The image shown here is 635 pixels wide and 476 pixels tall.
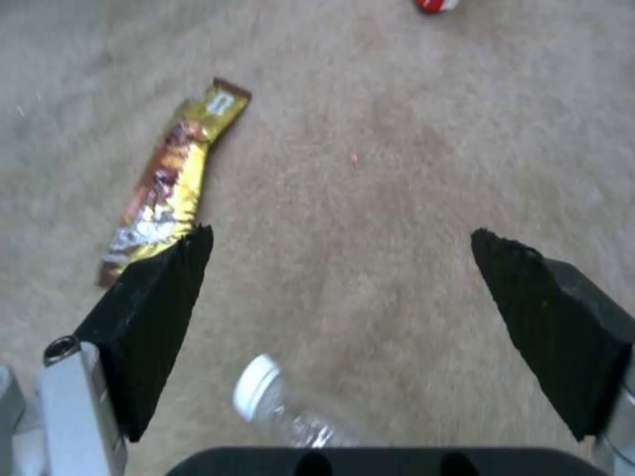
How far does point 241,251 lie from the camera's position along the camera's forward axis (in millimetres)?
289

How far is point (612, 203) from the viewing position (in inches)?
12.18

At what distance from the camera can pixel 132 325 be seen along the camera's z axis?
0.07 meters

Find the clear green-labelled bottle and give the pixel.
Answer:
[278,404]

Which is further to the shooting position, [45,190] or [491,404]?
[45,190]

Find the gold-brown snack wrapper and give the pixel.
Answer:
(172, 185)

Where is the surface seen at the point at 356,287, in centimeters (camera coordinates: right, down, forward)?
(3.3, 3.1, 27.5)

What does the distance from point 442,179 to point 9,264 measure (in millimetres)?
406

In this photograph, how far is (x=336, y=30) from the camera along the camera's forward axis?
1.389 ft

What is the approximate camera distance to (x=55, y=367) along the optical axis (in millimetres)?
63

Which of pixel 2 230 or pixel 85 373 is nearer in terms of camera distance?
pixel 85 373

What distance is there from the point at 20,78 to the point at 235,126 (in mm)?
273

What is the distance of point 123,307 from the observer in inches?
3.04

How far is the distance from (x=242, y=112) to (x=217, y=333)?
0.19 m

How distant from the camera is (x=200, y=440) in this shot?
0.746 feet

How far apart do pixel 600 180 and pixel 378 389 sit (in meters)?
0.28

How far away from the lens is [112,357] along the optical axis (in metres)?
0.07

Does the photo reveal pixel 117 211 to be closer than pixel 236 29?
Yes

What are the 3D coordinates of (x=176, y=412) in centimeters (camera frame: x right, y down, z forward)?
(-10.4, 9.6, 23.5)
